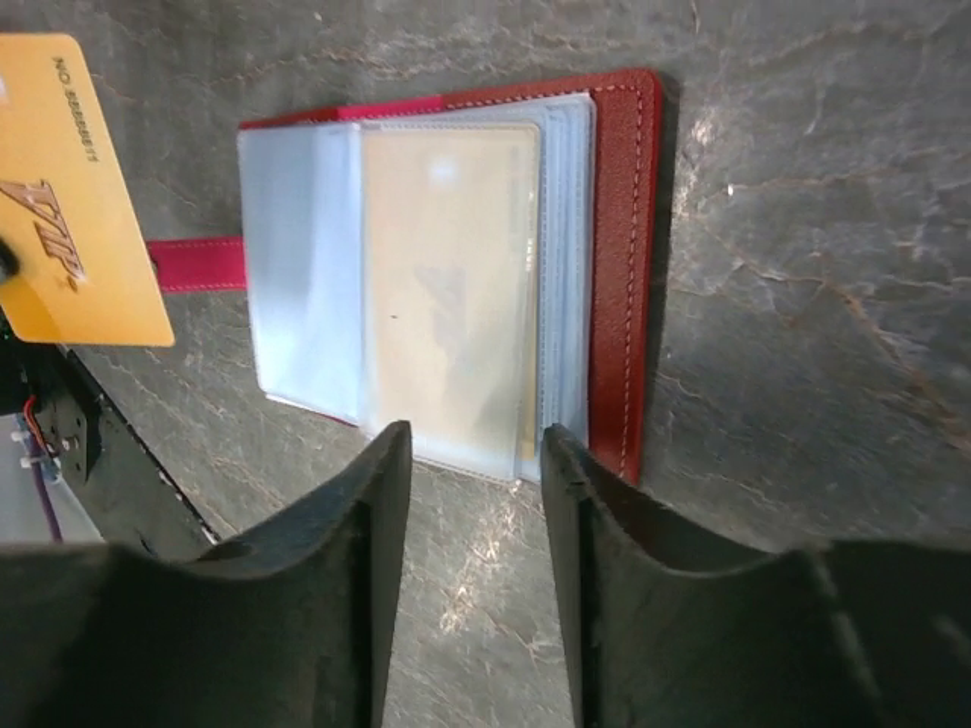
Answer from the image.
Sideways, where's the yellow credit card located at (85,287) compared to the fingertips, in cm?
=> Close to 11.4 centimeters left.
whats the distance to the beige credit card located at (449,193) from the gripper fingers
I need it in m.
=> That's about 0.063 meters.
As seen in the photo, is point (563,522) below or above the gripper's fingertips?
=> Point (563,522) appears below the gripper's fingertips in the photo.
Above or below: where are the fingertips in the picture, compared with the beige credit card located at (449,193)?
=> In the picture, the fingertips are below the beige credit card located at (449,193).
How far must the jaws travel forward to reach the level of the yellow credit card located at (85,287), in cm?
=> Close to 4.8 centimeters.
